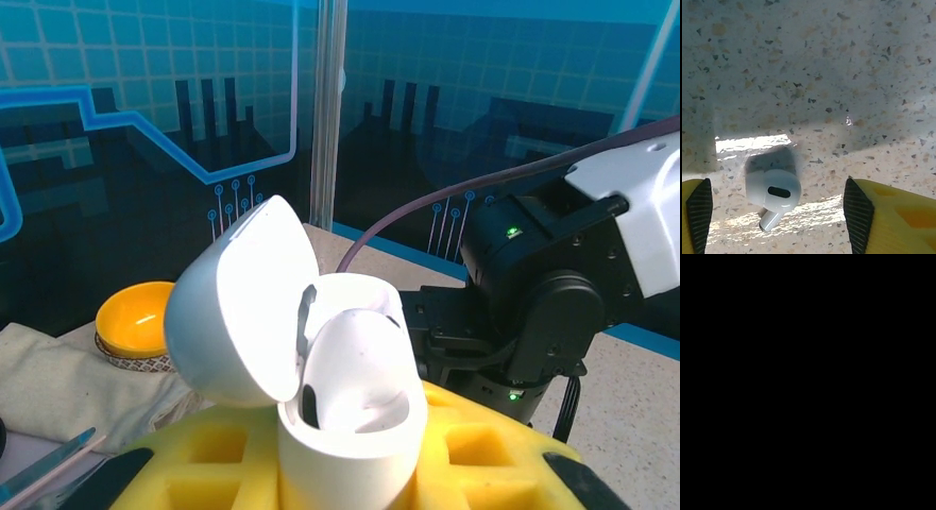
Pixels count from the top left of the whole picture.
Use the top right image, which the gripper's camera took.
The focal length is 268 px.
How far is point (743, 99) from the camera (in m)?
0.094
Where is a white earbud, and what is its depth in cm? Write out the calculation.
Position in the image: (772, 191)
Edge pixels: (755, 204), (800, 184)
Size in the image = √((800 − 755)² + (204 − 184)²) = 49 px
Actual size ≈ 1.9 cm
Distance from the camera = focal length × actual size / size in the image = 268 × 1.9 / 49 = 10.4 cm
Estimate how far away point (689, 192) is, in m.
0.077
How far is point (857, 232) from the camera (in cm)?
8.0
